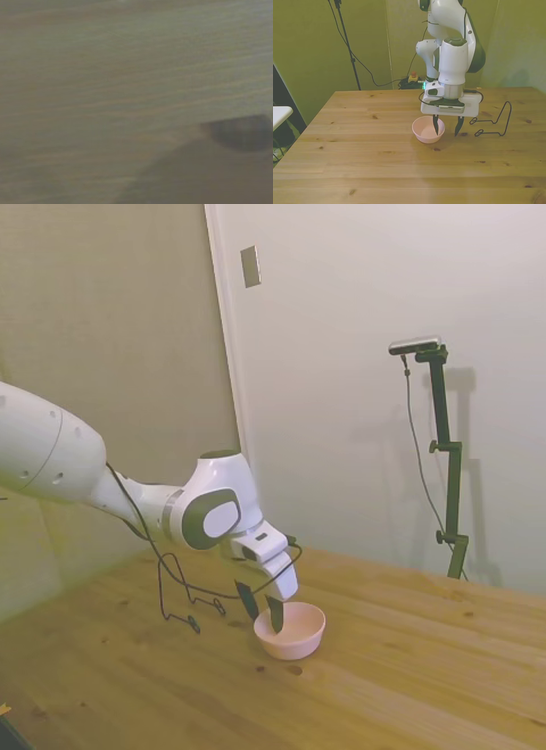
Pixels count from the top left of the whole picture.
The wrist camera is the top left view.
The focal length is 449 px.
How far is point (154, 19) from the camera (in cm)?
17.8
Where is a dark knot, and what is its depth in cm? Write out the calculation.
Position in the image: (241, 131)
Opposite edges: (240, 118), (243, 151)
Span in the image = sqrt((243 - 240)^2 + (151 - 118)^2) = 33 px
True span: about 1.3 cm
Depth = focal length * true span / span in the image = 449 * 1.3 / 33 = 17.7 cm
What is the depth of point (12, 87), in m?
0.173
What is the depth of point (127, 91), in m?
0.173
